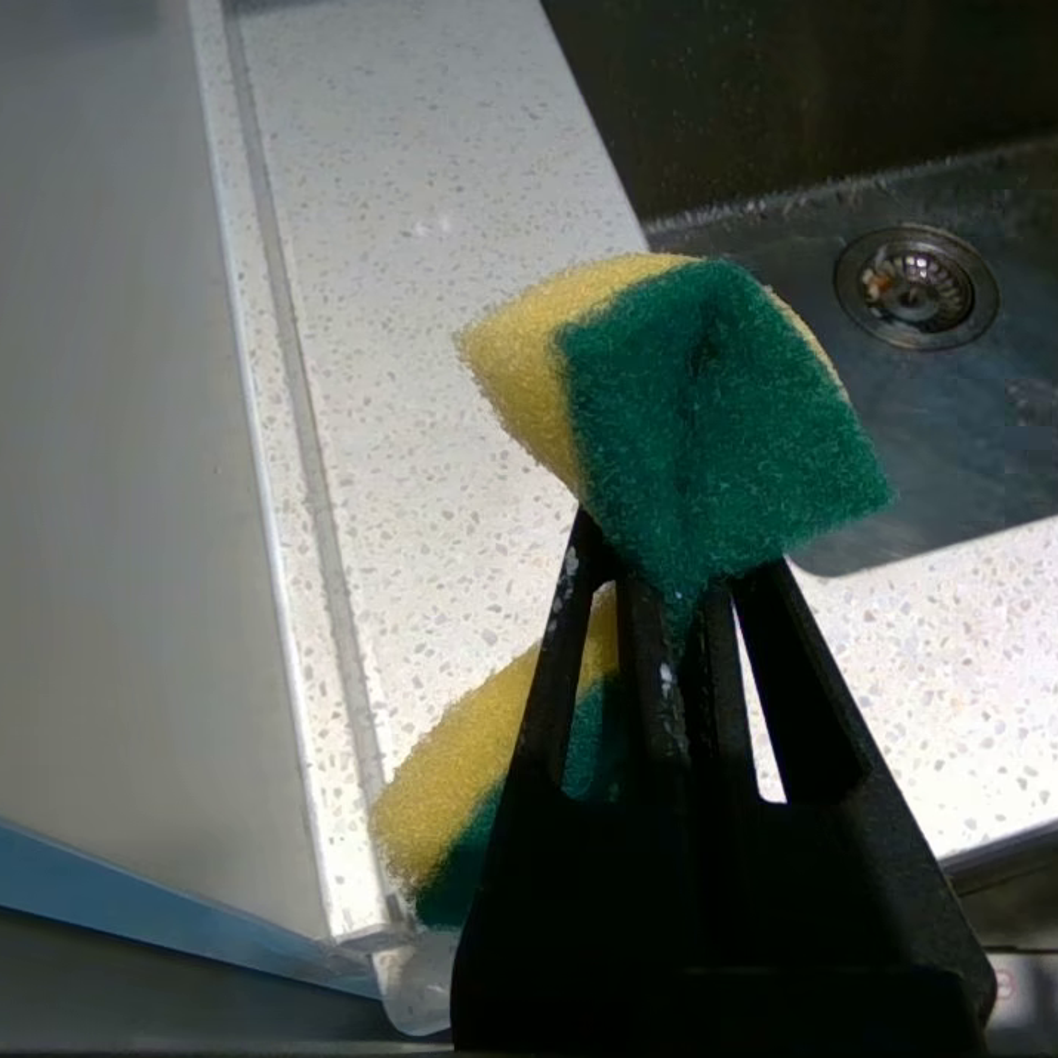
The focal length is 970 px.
Question: How much is the width of the round drain (cm)? Round it.
Answer: about 11 cm

Question: Find the depth of the round drain. [cm] Round it.
Answer: about 68 cm

